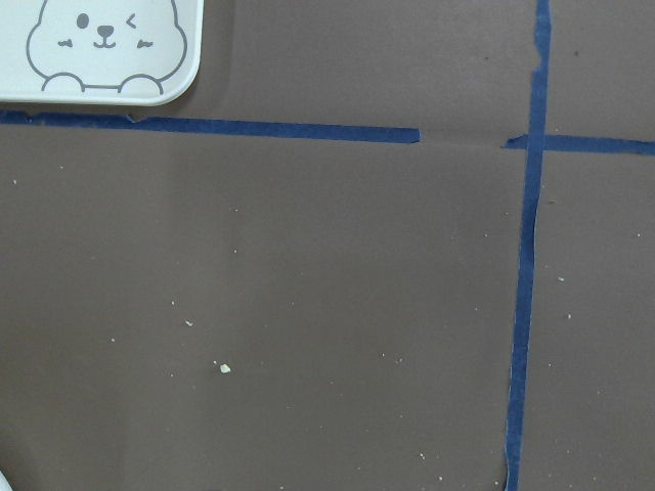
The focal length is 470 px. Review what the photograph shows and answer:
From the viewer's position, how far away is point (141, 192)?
0.324 m

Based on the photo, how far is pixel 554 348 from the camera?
296mm

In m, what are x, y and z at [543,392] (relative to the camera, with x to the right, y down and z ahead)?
(0.134, 0.093, 0.296)

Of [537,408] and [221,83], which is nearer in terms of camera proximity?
[537,408]

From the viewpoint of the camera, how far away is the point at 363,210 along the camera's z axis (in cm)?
30.9

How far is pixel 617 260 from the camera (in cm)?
29.3

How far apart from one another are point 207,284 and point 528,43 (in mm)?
261

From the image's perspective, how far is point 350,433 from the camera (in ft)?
1.006

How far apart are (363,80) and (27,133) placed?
0.239 metres

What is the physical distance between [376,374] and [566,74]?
0.742ft

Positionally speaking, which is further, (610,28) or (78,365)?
(78,365)

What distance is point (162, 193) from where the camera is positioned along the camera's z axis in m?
0.322

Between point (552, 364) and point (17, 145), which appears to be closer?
point (552, 364)

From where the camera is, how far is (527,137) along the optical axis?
0.300m

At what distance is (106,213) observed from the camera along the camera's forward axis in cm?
32.6

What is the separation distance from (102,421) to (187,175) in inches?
7.02

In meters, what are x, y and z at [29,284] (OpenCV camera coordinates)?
(-0.210, 0.029, 0.331)

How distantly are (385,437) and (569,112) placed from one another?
237 millimetres

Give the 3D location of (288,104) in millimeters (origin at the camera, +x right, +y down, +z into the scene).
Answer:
(-27, -93, 315)

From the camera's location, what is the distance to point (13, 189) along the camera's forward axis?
1.092 ft

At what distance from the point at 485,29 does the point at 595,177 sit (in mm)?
117
